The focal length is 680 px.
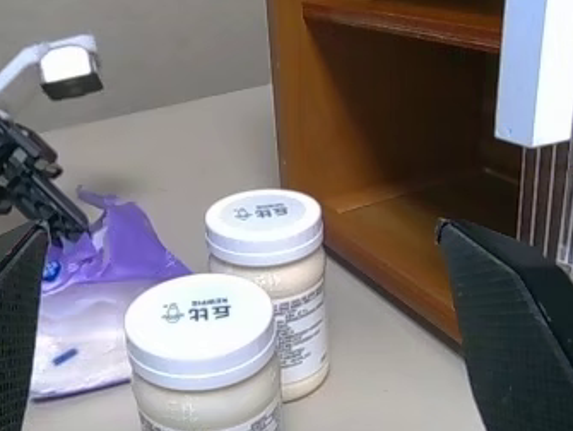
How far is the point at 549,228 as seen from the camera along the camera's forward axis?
31.0 cm

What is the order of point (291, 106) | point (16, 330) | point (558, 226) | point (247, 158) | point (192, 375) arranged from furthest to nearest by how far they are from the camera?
point (247, 158), point (291, 106), point (558, 226), point (192, 375), point (16, 330)

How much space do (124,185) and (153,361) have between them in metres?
0.389

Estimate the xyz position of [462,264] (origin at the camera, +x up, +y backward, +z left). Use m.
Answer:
(-0.007, -0.106, -0.026)

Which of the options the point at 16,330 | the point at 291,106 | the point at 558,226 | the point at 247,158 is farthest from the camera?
the point at 247,158

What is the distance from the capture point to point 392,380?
14.43 inches

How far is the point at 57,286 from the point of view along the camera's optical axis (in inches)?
15.38

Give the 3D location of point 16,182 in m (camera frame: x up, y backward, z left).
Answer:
(0.021, -0.405, 0.170)

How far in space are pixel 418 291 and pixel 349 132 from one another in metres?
0.148

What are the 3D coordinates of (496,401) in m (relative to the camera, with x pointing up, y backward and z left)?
(-0.024, -0.093, -0.027)

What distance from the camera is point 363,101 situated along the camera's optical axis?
0.496 meters

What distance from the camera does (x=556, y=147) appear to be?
11.52 inches

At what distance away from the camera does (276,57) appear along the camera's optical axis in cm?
46.3

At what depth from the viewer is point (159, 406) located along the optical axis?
0.812ft

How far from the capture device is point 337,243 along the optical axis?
1.534 feet

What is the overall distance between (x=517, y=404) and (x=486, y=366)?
0.010 m

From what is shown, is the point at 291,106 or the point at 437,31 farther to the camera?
the point at 291,106

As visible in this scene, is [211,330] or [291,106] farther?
[291,106]

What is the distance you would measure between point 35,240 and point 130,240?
31.3cm

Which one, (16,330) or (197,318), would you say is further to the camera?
(197,318)

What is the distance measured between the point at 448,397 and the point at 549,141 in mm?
144

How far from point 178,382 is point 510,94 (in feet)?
0.555

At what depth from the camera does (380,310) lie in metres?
0.421
